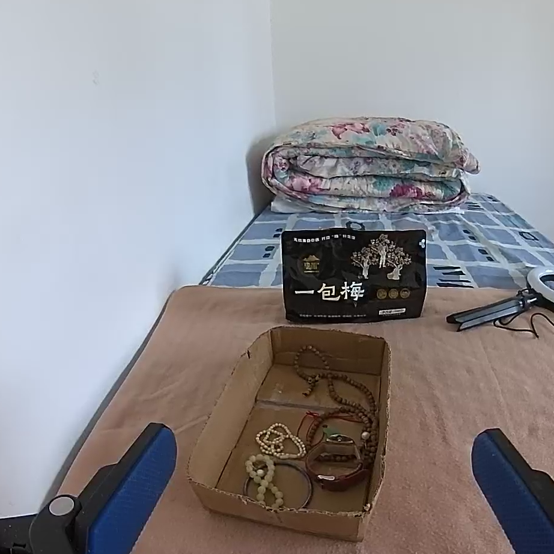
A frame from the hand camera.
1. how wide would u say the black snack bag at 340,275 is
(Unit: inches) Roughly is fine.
About 6 inches.
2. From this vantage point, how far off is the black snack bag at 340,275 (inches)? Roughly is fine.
About 23 inches.
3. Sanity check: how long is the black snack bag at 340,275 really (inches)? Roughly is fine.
About 9 inches.
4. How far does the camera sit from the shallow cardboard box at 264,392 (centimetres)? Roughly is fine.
About 47 centimetres.
